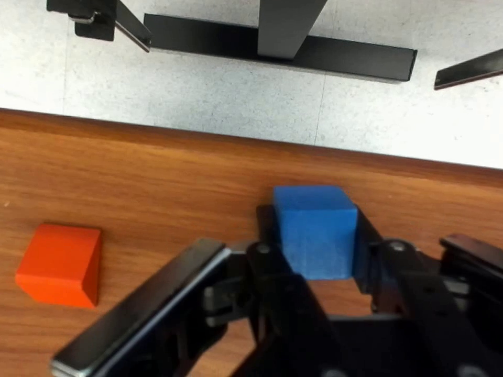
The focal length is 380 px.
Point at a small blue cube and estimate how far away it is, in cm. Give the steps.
Pixel: (316, 210)
Opposite edges: (315, 186), (315, 279)
Apparent span = 279 − 186 = 93 px
Real span ≈ 3.8 cm
Distance = focal length × real span ÷ apparent span = 380 × 3.8 ÷ 93 = 15.5 cm
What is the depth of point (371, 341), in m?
0.09
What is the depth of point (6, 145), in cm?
17.3
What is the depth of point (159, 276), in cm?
10.9
